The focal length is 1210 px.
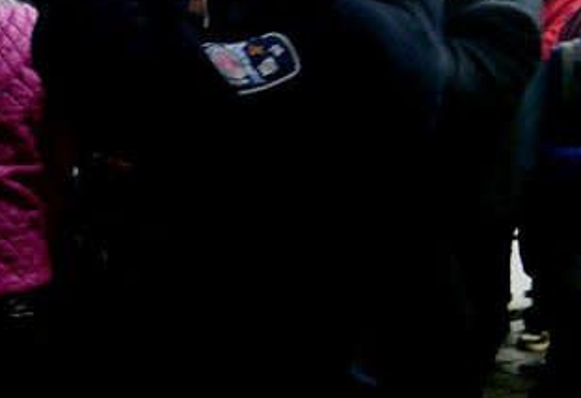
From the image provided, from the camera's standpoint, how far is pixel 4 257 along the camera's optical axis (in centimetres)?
274

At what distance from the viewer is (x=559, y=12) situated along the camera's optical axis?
529 cm

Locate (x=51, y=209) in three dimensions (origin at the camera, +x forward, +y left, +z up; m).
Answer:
(2.96, 0.59, -0.03)

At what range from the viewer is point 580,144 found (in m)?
4.18

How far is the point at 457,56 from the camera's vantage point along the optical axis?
88.8 inches

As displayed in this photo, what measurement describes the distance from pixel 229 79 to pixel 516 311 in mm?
5170

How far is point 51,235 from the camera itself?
118 inches

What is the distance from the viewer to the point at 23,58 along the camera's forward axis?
8.97ft

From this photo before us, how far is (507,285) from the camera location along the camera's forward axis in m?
3.62

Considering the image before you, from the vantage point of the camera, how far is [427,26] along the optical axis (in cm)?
169

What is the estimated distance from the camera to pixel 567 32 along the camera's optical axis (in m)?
4.98

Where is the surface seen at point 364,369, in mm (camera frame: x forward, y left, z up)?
(1685, -99, -234)

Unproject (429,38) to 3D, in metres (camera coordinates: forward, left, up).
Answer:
(1.67, -0.19, 0.22)
